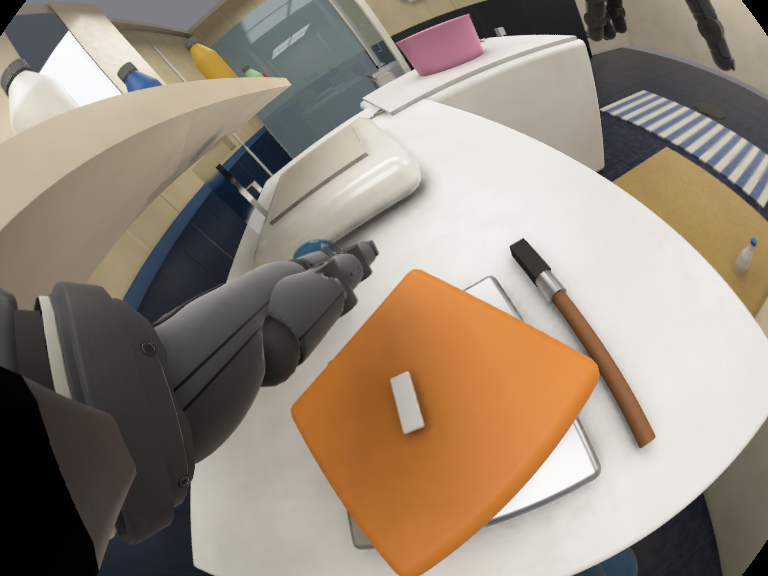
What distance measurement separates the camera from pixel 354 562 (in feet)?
0.64

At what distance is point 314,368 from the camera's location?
401 mm

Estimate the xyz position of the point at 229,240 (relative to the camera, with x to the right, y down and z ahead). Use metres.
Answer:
(-0.771, -0.237, 1.221)

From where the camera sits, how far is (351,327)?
41.0cm

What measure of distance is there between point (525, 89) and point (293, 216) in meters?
1.18

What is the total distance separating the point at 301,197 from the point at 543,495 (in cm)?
65.0

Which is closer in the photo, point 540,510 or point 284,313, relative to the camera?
point 284,313

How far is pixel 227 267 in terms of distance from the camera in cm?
112.4

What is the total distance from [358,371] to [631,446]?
0.27m

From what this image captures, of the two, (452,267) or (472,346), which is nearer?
(472,346)

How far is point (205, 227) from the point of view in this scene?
1.09 meters

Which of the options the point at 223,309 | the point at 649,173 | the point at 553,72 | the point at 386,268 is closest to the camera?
the point at 223,309

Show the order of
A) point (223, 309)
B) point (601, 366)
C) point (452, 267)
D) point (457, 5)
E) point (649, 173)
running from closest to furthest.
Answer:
point (223, 309) < point (601, 366) < point (452, 267) < point (649, 173) < point (457, 5)

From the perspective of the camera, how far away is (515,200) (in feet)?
1.25

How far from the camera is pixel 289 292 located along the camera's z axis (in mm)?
94

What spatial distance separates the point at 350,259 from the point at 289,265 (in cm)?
3.4

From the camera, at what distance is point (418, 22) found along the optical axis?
6.499ft

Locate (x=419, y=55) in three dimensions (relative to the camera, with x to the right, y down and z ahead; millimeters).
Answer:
(179, -1172, 1042)

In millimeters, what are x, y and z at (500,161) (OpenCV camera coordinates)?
(221, -240, 455)

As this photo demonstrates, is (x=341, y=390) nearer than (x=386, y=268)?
Yes

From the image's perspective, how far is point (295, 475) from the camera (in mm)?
302

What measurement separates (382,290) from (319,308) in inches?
12.70

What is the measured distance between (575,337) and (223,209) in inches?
61.41
